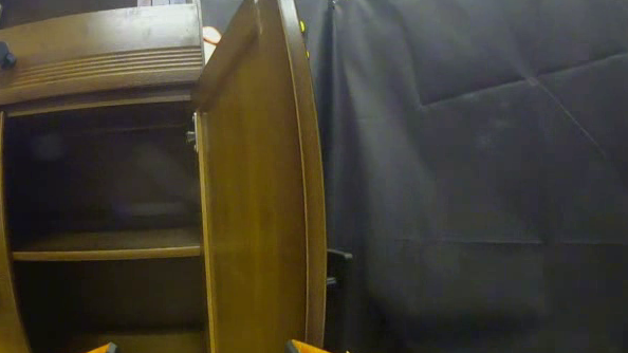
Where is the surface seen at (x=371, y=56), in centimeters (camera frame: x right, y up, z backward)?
(22.6, 46.4, -111.9)

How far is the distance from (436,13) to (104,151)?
1011 mm

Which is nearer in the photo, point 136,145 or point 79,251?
point 79,251

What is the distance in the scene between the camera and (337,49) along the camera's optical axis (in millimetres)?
1267

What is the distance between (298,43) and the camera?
16.4cm

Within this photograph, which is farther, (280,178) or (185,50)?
(185,50)

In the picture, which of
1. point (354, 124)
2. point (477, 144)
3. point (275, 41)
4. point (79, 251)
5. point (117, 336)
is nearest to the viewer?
point (275, 41)

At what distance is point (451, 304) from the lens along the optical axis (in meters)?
0.752

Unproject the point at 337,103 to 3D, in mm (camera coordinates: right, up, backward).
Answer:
(98, 301, -1228)

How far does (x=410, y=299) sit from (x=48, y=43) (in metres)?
1.014

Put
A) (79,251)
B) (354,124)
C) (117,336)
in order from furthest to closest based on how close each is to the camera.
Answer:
1. (354,124)
2. (117,336)
3. (79,251)

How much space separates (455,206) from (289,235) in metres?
0.739

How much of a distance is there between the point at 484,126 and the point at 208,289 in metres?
0.731

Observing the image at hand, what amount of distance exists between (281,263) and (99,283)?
676 mm

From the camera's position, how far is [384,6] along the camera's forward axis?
1.074m

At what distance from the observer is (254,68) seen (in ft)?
0.691

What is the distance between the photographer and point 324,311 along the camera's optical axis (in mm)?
157

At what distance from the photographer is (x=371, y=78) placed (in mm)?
1105

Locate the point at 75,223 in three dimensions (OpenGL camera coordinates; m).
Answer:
(-0.520, -0.118, -0.608)

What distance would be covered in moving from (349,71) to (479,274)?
863 mm

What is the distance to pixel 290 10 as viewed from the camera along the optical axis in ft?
0.543

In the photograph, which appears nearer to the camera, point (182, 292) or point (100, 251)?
point (100, 251)

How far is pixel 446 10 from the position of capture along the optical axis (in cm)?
83.2
